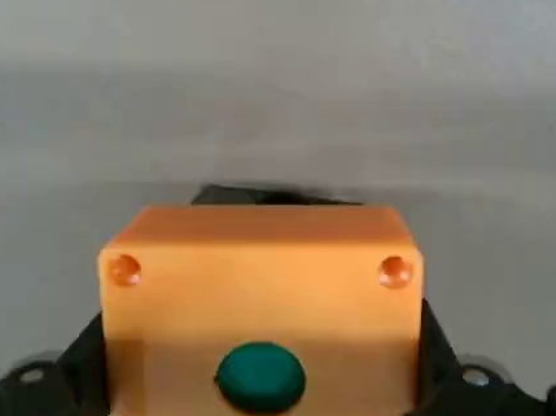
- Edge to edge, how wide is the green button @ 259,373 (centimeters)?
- Around 2 cm
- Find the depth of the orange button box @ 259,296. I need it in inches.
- Around 5 in
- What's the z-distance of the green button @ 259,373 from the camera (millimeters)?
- Around 120 mm
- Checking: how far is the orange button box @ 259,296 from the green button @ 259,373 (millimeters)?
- Around 20 mm
